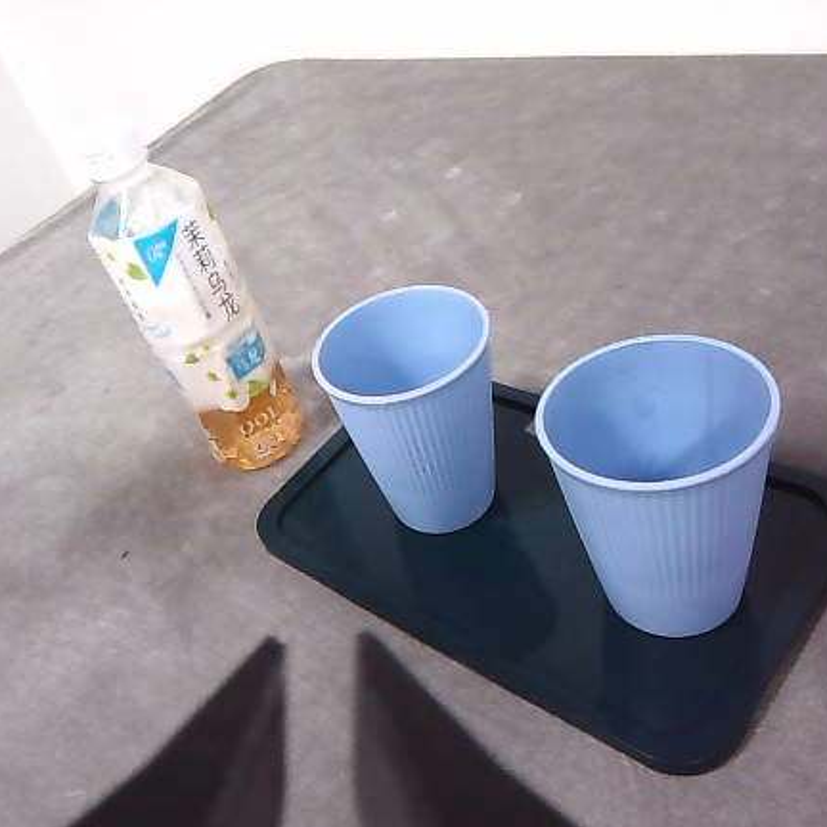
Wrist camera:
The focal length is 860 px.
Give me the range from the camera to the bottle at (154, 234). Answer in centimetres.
~40.4 cm
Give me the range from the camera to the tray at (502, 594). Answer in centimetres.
~39.7 cm
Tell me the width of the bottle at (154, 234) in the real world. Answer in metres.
~0.057 m
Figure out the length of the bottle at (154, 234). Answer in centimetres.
~19.8 cm
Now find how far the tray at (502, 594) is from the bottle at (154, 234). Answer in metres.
~0.233 m
